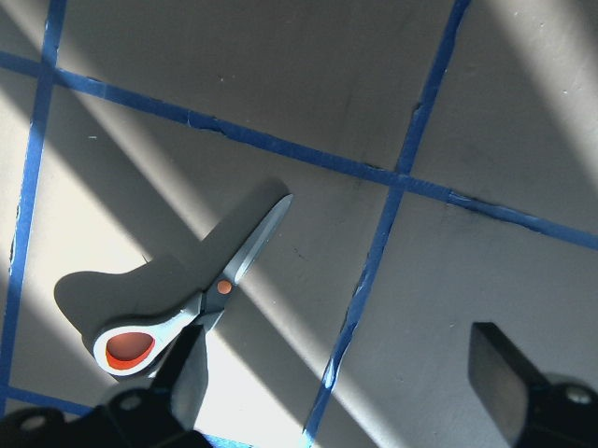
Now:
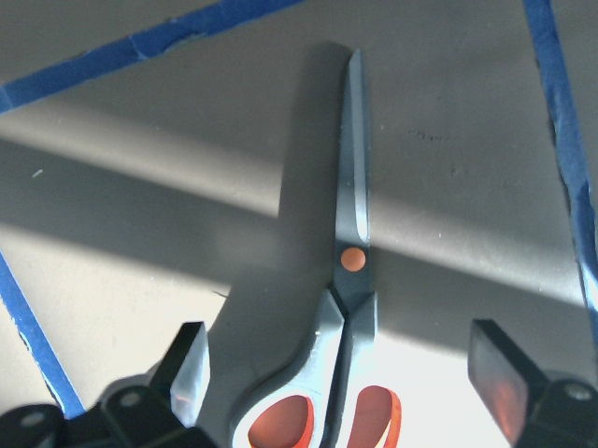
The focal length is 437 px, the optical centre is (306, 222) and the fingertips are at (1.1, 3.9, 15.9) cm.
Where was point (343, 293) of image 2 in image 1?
[208, 300]
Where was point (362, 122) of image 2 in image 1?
[271, 227]
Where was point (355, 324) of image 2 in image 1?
[203, 318]
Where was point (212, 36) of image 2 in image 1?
[229, 139]
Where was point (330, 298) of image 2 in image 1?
[200, 298]
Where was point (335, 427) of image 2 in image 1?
[158, 363]
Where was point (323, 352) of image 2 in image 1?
[178, 322]
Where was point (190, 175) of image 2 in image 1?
[171, 191]
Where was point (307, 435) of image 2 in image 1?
[141, 358]
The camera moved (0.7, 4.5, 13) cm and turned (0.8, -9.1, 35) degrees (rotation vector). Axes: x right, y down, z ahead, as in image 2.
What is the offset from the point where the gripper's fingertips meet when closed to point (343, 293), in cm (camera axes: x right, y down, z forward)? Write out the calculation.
In image 1: (208, 300)
Lens distortion: small, but there's too little parallax to triangulate reliably
Depth by eye: about 18.1 cm
Right of the camera = (x - centre x) * depth / focal length = (343 - 306) * 18.1 / 437 = 1.5 cm
Down from the camera = (y - centre y) * depth / focal length = (293 - 222) * 18.1 / 437 = 2.9 cm
Offset = (right, down, depth) - fingertips = (1.5, 2.9, 18.1) - (1.1, 3.9, 15.9) = (0.4, -1.0, 2.2) cm
Between the fingers? no
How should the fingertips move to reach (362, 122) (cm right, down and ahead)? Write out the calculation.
In image 1: (271, 227)
Lens distortion: small
With the camera's turn undone = (271, 227) rotated by (-0.8, 9.1, -35) degrees = (347, 231)
Shift in y = 231 - 122 = 109 px
Pixels from centre = 231 - 222 = 9 px
Depth = (focal length * move down - pixels from centre * move ahead) / shift = (437 * 4.5 - 9 * 13) / 109 = (1966.5 - 117) / 109 = 1849.5 / 109 = 17.0 cm
Right of the camera = (x - centre x) * depth / focal length = (362 - 306) * 17.0 / 437 = 2.2 cm
Down from the camera = (y - centre y) * depth / focal length = (122 - 222) * 17.0 / 437 = -3.9 cm
Offset = (right, down, depth) - fingertips = (2.2, -3.9, 17.0) - (1.1, 3.9, 15.9) = (1.1, -7.8, 1.1) cm
Between the fingers? no
